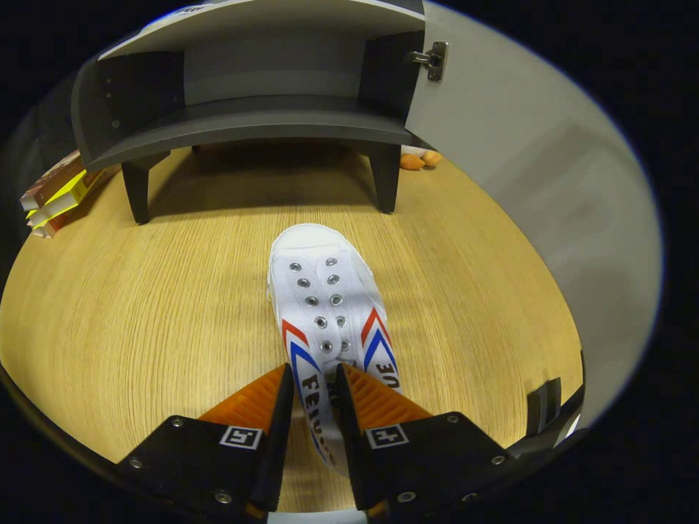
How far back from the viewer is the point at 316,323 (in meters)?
0.146

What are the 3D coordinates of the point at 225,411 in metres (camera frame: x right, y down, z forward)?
(-0.053, 0.078, 0.076)

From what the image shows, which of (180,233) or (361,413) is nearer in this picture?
(361,413)

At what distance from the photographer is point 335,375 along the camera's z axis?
5.21 inches

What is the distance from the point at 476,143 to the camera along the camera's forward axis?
127 millimetres

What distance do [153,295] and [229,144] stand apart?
0.425 metres

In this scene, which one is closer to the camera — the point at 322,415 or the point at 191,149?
the point at 322,415

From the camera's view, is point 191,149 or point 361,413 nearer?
point 361,413

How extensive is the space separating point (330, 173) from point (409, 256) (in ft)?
0.674

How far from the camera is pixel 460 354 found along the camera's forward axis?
18.8cm

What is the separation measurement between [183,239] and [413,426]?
28.1 cm

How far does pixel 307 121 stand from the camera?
0.620 feet

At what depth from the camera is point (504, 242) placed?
12.84 inches

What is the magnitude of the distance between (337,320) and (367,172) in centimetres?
32.0

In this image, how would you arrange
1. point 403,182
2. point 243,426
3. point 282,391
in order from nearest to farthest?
point 243,426 < point 282,391 < point 403,182

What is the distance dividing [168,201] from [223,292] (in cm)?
20.9

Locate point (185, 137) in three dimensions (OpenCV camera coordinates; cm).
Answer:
(-14.0, -13.2, 14.7)

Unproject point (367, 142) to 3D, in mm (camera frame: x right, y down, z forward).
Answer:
(25, -157, 241)

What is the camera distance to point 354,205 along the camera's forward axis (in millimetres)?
304

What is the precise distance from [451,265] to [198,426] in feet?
0.915

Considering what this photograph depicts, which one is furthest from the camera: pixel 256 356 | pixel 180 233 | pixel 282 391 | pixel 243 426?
pixel 180 233

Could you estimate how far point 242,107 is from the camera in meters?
0.228

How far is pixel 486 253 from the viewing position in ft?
0.961
